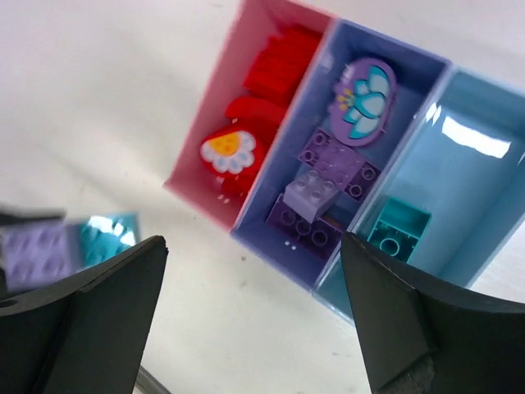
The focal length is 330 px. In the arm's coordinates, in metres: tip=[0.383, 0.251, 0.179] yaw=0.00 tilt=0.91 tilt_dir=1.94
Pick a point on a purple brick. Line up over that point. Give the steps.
Purple brick: at (310, 194)
Where the gripper would land: (323, 216)
Error right in the picture ≈ -0.007 m
Error up in the picture ≈ 0.018 m
Picture right, in the arm's axes = (cos(yaw), sin(yaw)) = (cos(0.00), sin(0.00)) = (1.000, 0.000)
Picture up, in the arm's axes = (-sin(yaw), cos(yaw)) = (0.000, 1.000)
Move = error right × picture right + error up × picture up = -0.007 × (1.000, 0.000) + 0.018 × (0.000, 1.000) = (-0.007, 0.018) m
New position = tip + move = (0.383, 0.251) + (-0.007, 0.018) = (0.376, 0.269) m
Distance to move = √((-0.007)² + 0.018²) = 0.019 m
Already lined up (within 0.02 m)? 0.019 < 0.02, so yes
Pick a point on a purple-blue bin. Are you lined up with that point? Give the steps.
Purple-blue bin: at (418, 70)
Where the gripper would land: (323, 216)
Error right in the picture ≈ 0.069 m
Error up in the picture ≈ 0.101 m
Picture right, in the arm's axes = (cos(yaw), sin(yaw)) = (cos(0.00), sin(0.00)) = (1.000, 0.000)
Picture up, in the arm's axes = (-sin(yaw), cos(yaw)) = (0.000, 1.000)
Move = error right × picture right + error up × picture up = 0.069 × (1.000, 0.000) + 0.101 × (0.000, 1.000) = (0.069, 0.101) m
New position = tip + move = (0.383, 0.251) + (0.069, 0.101) = (0.452, 0.352) m
Distance to move = √(0.069² + 0.101²) = 0.122 m
Lined up (within 0.02 m)? 0.122 ≥ 0.02, so no
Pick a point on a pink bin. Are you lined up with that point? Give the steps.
Pink bin: at (261, 18)
Where the gripper would land: (323, 216)
Error right in the picture ≈ -0.043 m
Error up in the picture ≈ 0.157 m
Picture right, in the arm's axes = (cos(yaw), sin(yaw)) = (cos(0.00), sin(0.00)) = (1.000, 0.000)
Picture up, in the arm's axes = (-sin(yaw), cos(yaw)) = (0.000, 1.000)
Move = error right × picture right + error up × picture up = -0.043 × (1.000, 0.000) + 0.157 × (0.000, 1.000) = (-0.043, 0.157) m
New position = tip + move = (0.383, 0.251) + (-0.043, 0.157) = (0.340, 0.408) m
Distance to move = √((-0.043)² + 0.157²) = 0.163 m
Lined up (within 0.02 m)? 0.163 ≥ 0.02, so no
